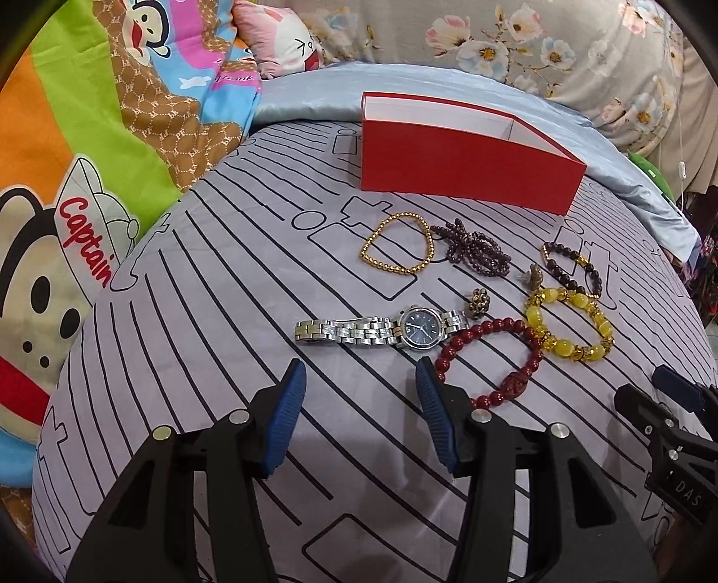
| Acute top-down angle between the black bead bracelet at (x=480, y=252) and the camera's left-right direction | 37° |
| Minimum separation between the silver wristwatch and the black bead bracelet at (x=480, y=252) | 0.044 metres |
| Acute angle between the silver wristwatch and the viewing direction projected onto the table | 89° |
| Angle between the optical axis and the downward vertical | 39° |
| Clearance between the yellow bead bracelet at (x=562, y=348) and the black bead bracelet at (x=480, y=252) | 0.024 metres |
